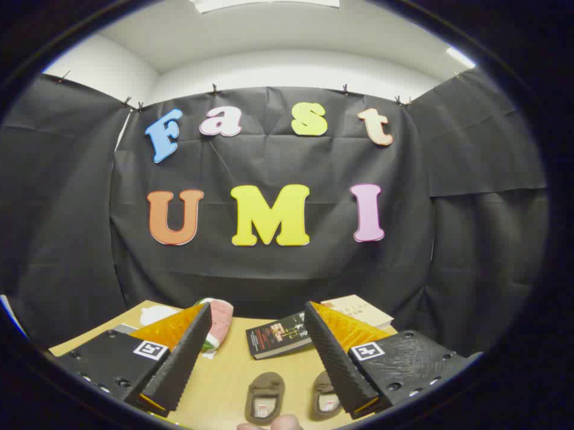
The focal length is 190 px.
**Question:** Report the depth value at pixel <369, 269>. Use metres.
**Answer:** Maybe 0.850 metres.

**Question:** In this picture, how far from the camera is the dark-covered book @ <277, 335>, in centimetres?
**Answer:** Roughly 49.9 centimetres from the viewpoint.

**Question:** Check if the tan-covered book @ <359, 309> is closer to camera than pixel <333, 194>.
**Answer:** yes

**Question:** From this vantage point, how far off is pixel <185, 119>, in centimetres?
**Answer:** I'd say 87.1 centimetres.

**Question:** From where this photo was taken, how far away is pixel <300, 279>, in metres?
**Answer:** 0.824 metres, roughly.

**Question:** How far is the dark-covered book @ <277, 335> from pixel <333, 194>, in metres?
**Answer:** Somewhere around 0.706 metres.

